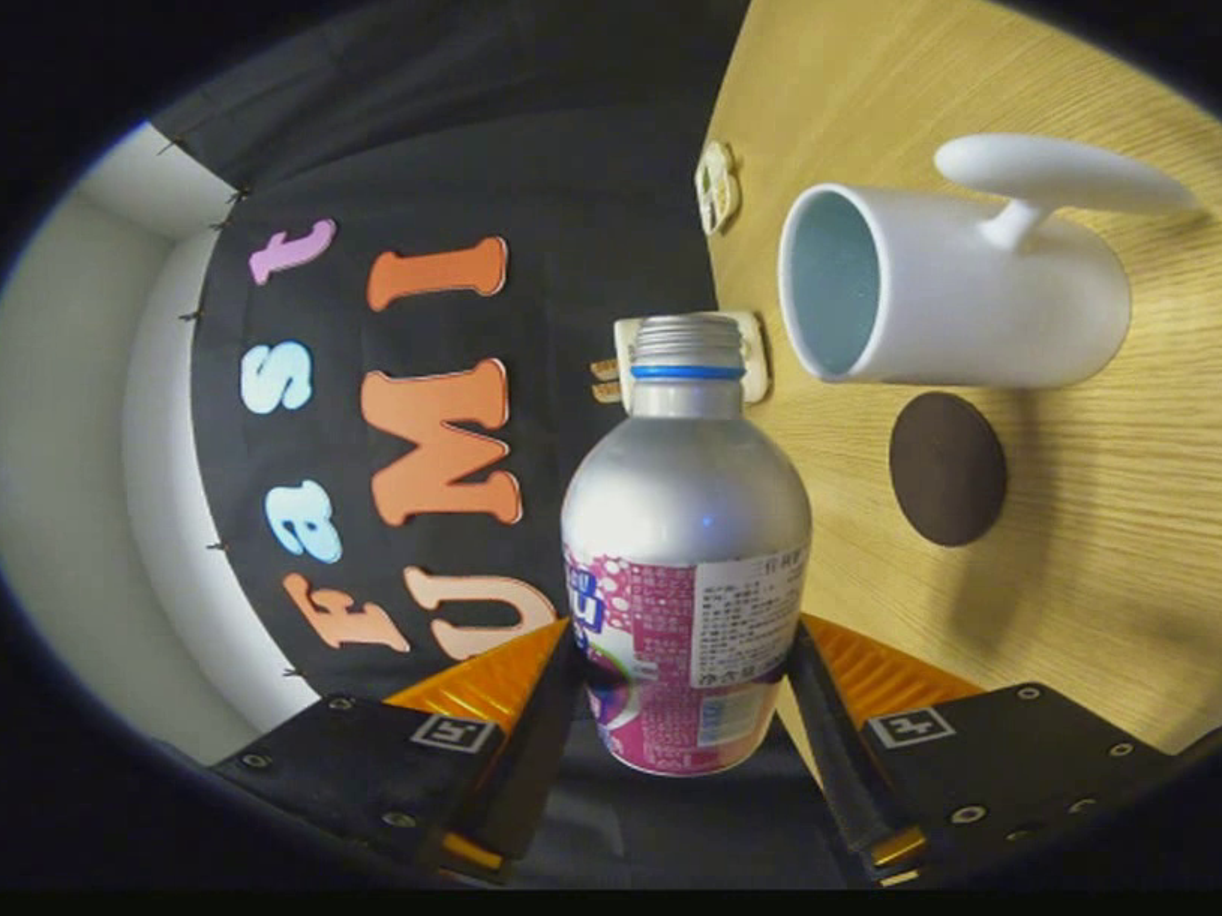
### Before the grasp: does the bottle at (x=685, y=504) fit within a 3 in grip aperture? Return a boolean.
true

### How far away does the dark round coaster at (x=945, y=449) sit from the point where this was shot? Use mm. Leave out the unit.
230

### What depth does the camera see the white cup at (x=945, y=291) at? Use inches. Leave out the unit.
4

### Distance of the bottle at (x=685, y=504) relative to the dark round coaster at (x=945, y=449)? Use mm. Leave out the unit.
191

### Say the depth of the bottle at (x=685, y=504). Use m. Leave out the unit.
0.10

